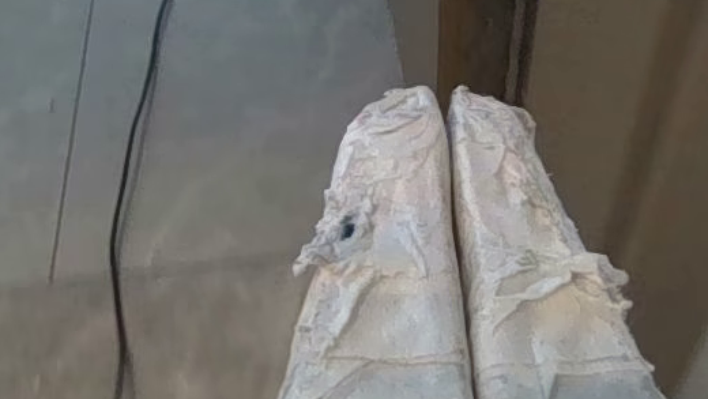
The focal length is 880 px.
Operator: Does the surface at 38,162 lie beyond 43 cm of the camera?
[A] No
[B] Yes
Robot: [B] Yes
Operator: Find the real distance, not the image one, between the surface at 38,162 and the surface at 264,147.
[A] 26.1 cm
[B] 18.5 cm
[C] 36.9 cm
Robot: [A] 26.1 cm
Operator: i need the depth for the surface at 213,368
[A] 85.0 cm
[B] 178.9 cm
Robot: [A] 85.0 cm
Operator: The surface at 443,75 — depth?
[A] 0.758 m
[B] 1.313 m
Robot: [A] 0.758 m
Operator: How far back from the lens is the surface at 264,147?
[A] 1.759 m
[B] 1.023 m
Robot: [B] 1.023 m
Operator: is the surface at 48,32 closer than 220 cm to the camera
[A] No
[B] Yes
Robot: [B] Yes
